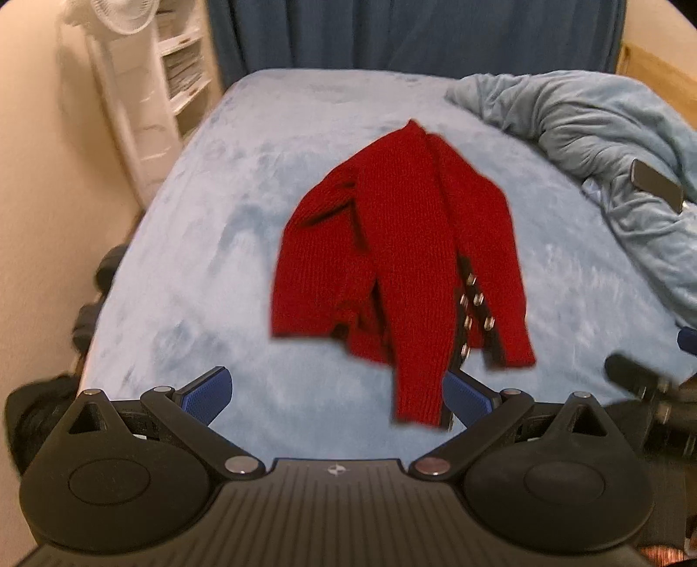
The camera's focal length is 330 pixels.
(1) How much more distant from the viewpoint is the dark blue curtain at (x=414, y=34) than the bed at (x=209, y=244)? Report lengths in m. Format: JSON
Solution: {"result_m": 0.575}
(2) Please tell me the depth of the red knit cardigan at (x=392, y=244) as seen from the camera. Report lengths in m. Format: JSON
Solution: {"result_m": 0.415}
(3) Is it the case that the surface at (x=292, y=114) lies farther from the camera than the surface at (x=370, y=94)? Format: JSON
Solution: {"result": false}
(4) Can you tell how far the surface at (x=157, y=204) is from the camera? Report lengths in m. Format: JSON
Solution: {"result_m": 0.548}
(5) How far is the dark blue curtain at (x=414, y=34) from the surface at (x=72, y=236)? Report lengths in m. Format: JSON
Solution: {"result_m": 1.510}
(6) From the camera's point of view, is the surface at (x=381, y=57) or the surface at (x=72, y=236) farther away? Format: JSON
Solution: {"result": "surface at (x=381, y=57)"}
(7) Is the surface at (x=277, y=424) farther from the camera than the surface at (x=239, y=349), or is it the other way around? Format: JSON
Solution: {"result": "surface at (x=239, y=349)"}
